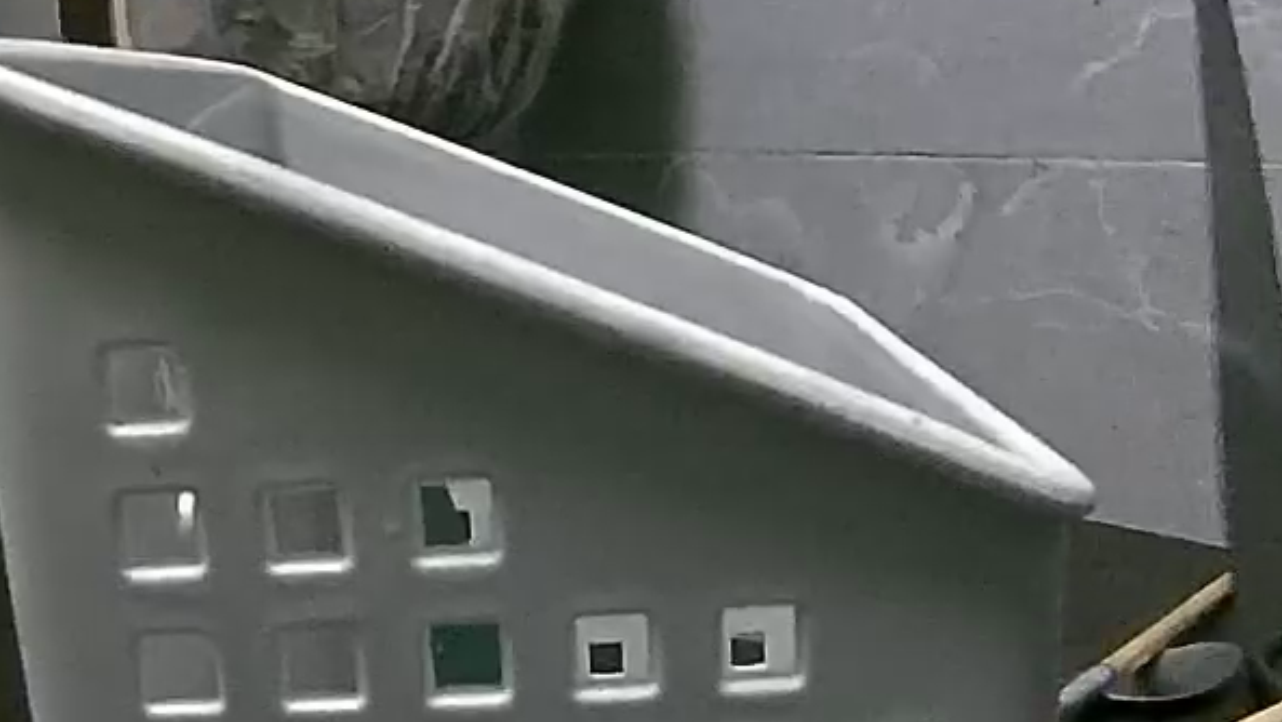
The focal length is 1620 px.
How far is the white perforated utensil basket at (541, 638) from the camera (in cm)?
11.0
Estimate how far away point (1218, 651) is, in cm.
44.7
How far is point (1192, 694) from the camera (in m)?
0.42
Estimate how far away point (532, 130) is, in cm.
85.5
